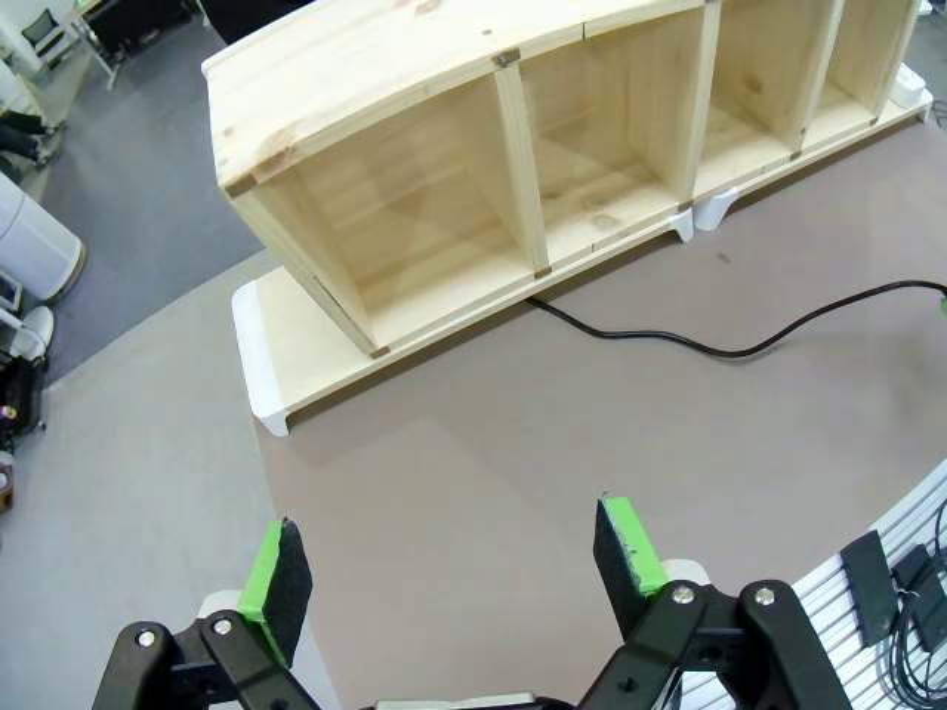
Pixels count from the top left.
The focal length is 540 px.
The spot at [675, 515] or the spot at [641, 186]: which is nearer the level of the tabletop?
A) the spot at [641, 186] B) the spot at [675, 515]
B)
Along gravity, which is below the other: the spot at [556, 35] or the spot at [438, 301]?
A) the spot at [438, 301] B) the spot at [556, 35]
A)
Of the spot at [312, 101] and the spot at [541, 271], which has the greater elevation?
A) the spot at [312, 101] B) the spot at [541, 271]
A)
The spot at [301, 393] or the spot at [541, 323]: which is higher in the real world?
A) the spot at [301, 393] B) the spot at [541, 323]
A)
